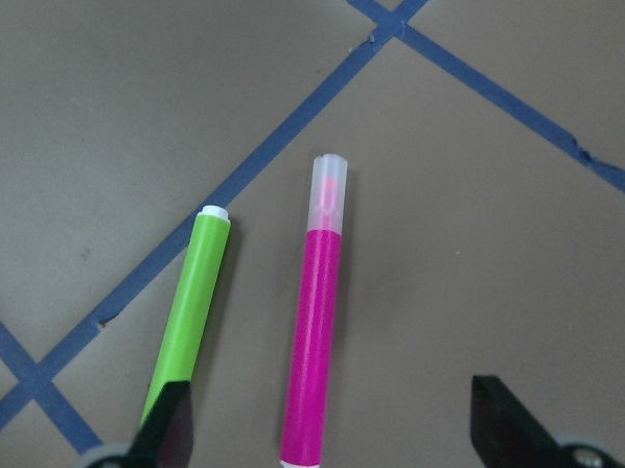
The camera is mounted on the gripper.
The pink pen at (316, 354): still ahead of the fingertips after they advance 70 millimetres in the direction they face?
no

